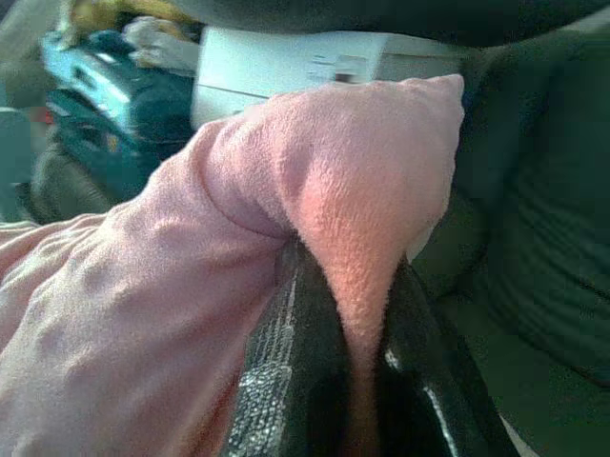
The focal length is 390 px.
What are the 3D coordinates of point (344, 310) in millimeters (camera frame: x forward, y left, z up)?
(64, -7, -14)

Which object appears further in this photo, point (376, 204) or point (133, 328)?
point (133, 328)

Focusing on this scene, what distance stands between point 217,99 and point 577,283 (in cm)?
70.5

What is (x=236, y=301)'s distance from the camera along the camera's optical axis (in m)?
0.10

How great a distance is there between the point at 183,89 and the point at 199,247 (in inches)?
29.48

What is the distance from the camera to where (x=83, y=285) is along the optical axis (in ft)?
0.33

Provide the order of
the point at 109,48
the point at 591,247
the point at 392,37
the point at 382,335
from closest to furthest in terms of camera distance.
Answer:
the point at 382,335
the point at 392,37
the point at 591,247
the point at 109,48

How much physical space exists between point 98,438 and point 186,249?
0.147 feet

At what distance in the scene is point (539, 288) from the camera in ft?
2.25

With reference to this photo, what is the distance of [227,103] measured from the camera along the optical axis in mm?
683

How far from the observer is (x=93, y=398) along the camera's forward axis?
0.08 m

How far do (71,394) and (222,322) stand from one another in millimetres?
35

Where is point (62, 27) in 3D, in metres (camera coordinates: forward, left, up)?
(0.921, 0.585, 0.479)

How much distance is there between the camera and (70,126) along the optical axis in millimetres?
967

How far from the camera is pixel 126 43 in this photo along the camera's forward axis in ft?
2.78

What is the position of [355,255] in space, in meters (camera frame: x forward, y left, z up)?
(0.065, -0.009, -0.005)

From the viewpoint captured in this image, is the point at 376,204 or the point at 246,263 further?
the point at 246,263

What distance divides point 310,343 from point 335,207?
2.5 cm

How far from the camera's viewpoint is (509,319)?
0.71 metres

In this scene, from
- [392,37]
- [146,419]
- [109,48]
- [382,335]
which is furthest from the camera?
[109,48]

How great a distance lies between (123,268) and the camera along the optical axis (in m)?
0.10

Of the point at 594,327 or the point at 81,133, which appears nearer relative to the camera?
the point at 594,327

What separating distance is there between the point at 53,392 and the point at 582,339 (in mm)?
773
